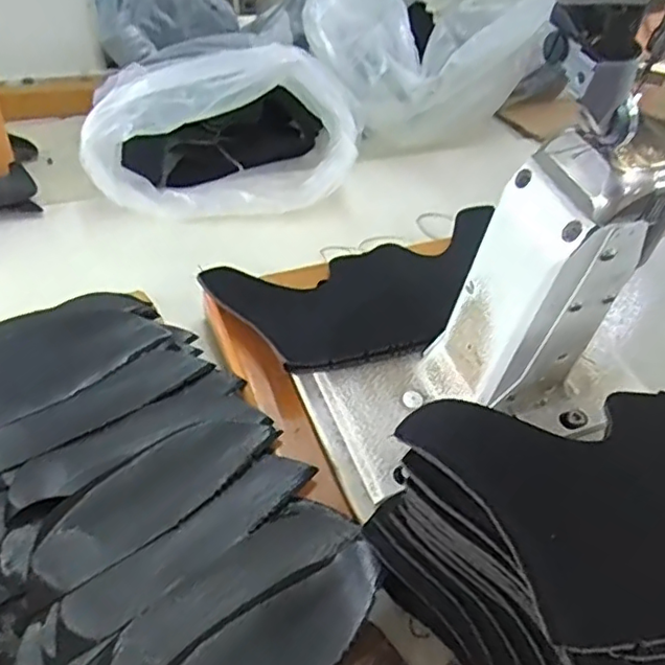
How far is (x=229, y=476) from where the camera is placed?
1.130 feet

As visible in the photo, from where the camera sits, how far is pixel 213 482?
0.340 m

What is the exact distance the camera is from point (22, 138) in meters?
0.629

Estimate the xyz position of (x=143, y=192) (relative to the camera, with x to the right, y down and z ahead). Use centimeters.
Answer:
(-15.9, -11.8, 54.6)

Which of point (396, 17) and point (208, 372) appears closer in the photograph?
point (208, 372)

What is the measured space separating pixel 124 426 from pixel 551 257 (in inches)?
9.52

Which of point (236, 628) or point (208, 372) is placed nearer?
point (236, 628)

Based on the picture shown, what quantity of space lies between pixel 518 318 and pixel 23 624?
0.266 meters

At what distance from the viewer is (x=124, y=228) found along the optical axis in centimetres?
53.0

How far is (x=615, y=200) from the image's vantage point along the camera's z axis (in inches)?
10.77

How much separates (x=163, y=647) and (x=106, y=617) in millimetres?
30

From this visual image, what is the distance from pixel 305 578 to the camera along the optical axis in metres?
0.305

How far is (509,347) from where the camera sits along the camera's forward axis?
328 mm

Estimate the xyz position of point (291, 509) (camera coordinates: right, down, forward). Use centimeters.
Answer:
(-2.2, 9.3, 33.8)

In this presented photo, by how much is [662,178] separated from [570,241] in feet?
0.142

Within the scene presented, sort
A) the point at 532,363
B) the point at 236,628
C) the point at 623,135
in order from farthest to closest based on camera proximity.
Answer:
the point at 532,363
the point at 236,628
the point at 623,135

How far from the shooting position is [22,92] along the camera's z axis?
710 mm

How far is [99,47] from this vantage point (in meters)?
0.721

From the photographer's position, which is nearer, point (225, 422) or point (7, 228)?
point (225, 422)

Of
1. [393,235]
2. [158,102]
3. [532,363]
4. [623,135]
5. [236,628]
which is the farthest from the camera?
[393,235]

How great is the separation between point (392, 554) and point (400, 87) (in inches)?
18.02

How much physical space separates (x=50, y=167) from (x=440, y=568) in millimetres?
536

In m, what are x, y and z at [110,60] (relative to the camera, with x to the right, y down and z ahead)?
(-0.250, -0.306, 0.727)
